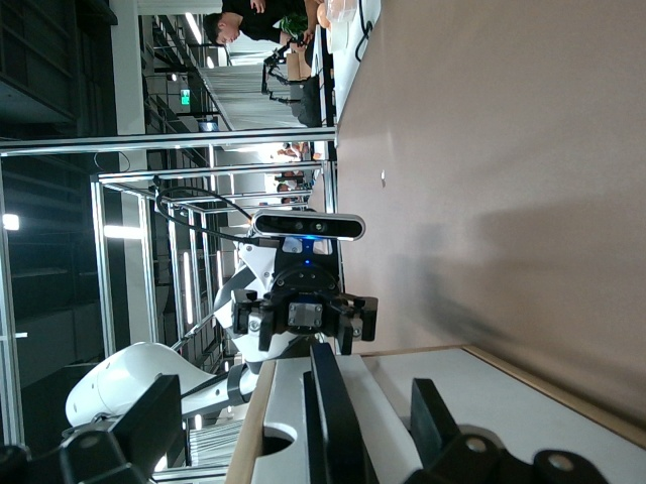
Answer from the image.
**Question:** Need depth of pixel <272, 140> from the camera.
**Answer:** About 133 centimetres

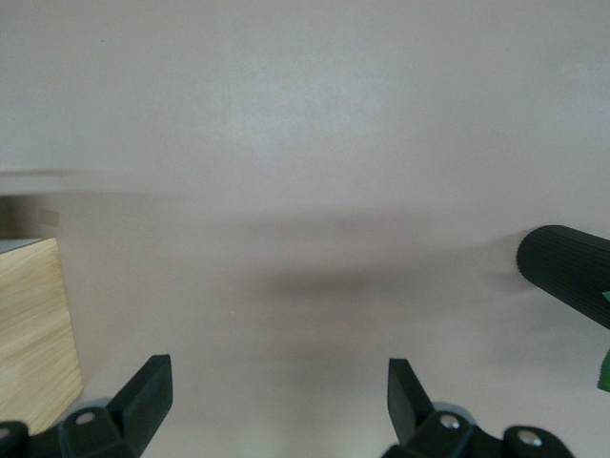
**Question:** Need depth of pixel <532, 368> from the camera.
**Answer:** About 59 centimetres

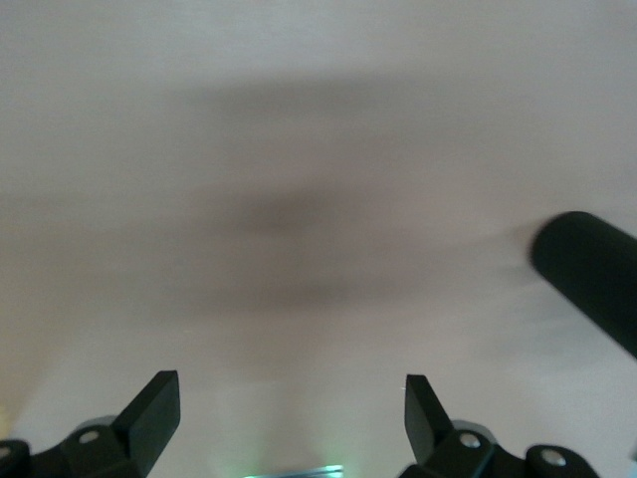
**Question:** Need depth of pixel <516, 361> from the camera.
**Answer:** About 57 centimetres

